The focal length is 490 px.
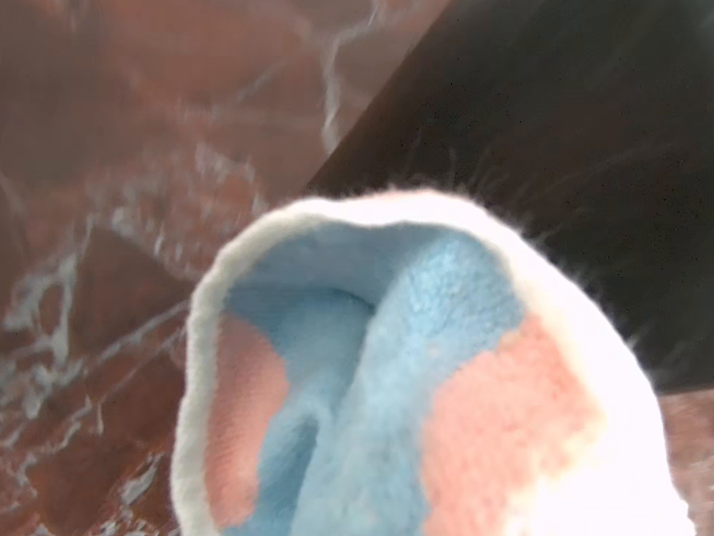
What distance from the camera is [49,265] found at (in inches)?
7.94

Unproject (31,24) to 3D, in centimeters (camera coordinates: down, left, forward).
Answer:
(-8.2, 11.5, 22.4)

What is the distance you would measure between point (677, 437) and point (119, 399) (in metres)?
0.339

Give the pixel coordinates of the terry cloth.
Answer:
[412,460]

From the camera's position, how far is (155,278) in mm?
212

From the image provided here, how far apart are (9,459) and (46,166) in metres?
0.096

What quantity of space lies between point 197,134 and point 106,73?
0.118 ft

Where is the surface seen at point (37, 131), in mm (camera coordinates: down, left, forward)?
(-44, 111, 214)

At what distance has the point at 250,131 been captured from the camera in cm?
24.4

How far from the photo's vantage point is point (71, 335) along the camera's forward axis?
19.8 cm

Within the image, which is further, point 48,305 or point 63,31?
point 63,31

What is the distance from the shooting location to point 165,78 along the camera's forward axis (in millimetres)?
237

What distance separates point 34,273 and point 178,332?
0.047 metres

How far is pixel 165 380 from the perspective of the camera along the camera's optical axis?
0.203 metres

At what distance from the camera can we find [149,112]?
0.757 feet

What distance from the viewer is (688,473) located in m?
0.299
